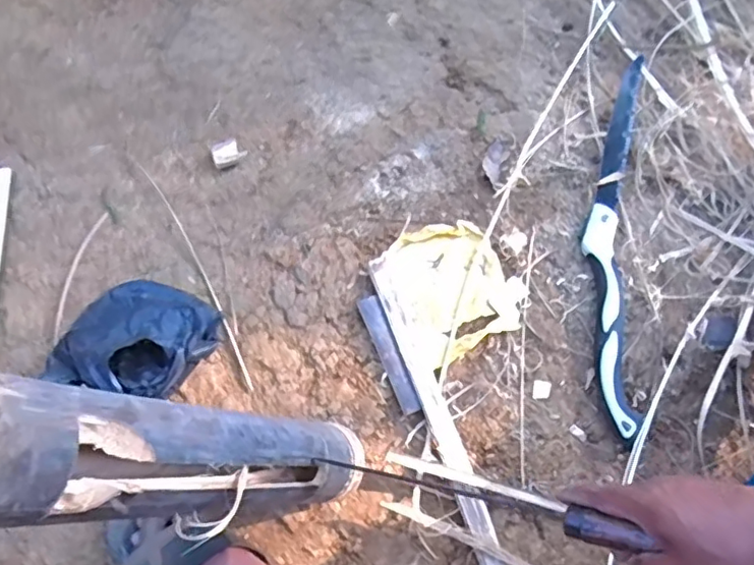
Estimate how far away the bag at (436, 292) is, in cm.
80.8
